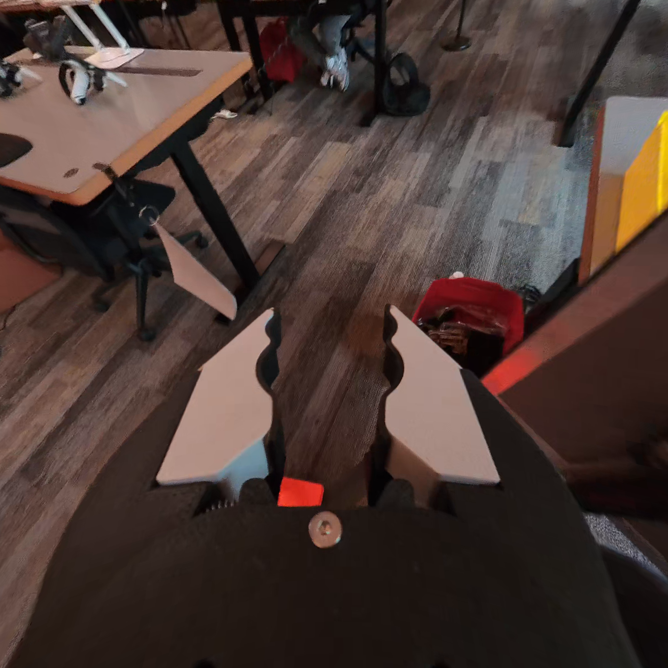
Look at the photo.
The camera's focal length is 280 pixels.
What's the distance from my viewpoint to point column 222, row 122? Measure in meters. approximately 2.398 m
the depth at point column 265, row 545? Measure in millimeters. approximately 48 mm
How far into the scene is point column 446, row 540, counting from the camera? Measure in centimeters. approximately 4.9 cm
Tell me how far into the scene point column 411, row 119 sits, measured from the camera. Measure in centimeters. approximately 207.0 cm
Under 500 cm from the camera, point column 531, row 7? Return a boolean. true
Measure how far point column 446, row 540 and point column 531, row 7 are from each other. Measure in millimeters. approximately 4635 mm
